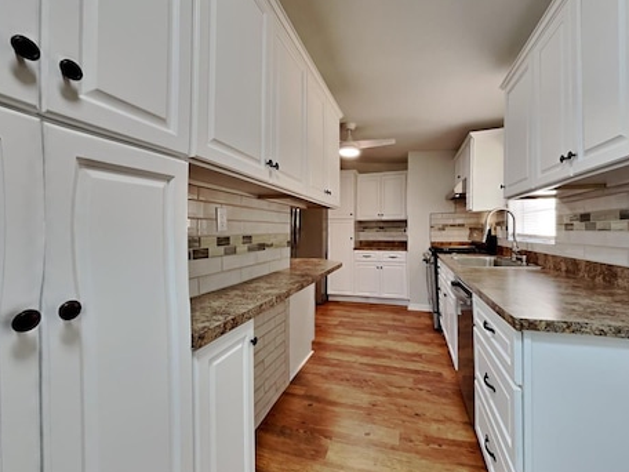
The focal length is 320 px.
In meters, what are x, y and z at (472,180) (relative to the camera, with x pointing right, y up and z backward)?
(1.70, 0.60, -3.38)

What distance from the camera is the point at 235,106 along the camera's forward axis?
1172mm

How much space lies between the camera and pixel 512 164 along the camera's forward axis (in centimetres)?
202

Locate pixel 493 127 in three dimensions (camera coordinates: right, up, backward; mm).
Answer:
(2031, 1230, -3552)

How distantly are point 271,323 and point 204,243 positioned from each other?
907 millimetres

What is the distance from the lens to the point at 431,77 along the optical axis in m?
2.49

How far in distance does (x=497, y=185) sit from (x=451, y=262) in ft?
4.01

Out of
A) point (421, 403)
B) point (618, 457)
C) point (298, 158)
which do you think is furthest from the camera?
point (421, 403)

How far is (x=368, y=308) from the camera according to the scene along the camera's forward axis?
15.6ft

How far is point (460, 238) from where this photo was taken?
456 cm

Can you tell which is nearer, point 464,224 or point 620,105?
point 620,105

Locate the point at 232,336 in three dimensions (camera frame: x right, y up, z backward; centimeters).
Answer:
(-27, -33, -110)

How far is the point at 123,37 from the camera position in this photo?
0.71 metres

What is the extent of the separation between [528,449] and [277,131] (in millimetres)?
1586

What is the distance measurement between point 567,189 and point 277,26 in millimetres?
1730

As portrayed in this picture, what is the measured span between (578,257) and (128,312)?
2.27 meters

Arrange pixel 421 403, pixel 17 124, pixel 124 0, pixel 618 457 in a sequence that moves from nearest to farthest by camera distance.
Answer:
pixel 17 124
pixel 124 0
pixel 618 457
pixel 421 403

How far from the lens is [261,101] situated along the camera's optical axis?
137 cm

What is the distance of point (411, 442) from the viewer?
1.79 metres

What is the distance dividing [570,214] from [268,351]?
2094 mm

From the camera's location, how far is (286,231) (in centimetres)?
231

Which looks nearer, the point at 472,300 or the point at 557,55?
the point at 557,55
